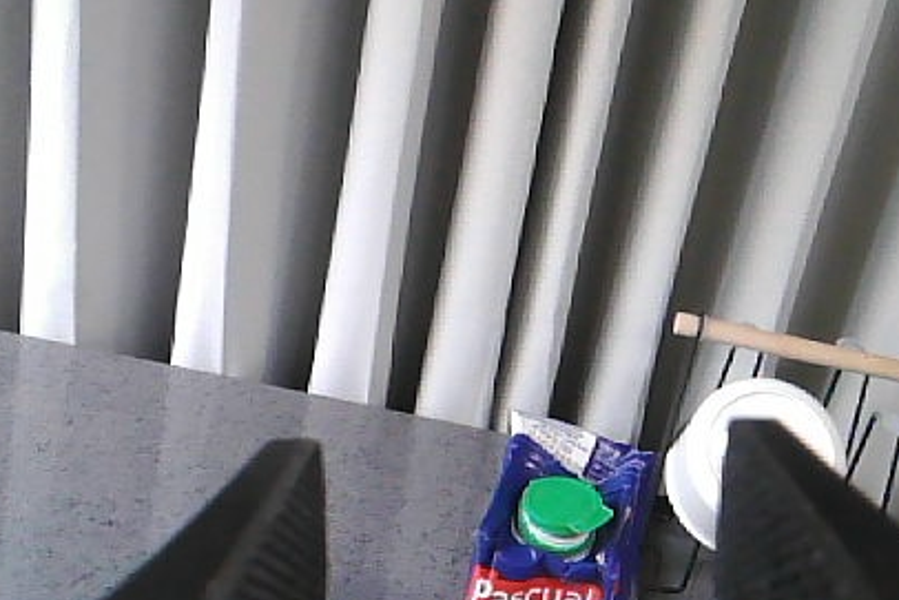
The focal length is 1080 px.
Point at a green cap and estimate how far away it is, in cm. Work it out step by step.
Location: (559, 510)
Opposite edges: (520, 500), (598, 526)
Size in pixels = √((598 - 520)² + (526 - 500)²) = 82 px
Real size ≈ 3.1 cm
Distance = focal length × real size / size in pixels = 1080 × 3.1 / 82 = 40.8 cm
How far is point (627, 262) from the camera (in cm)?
80.7
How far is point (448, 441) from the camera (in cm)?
81.1
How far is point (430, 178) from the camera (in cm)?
80.8
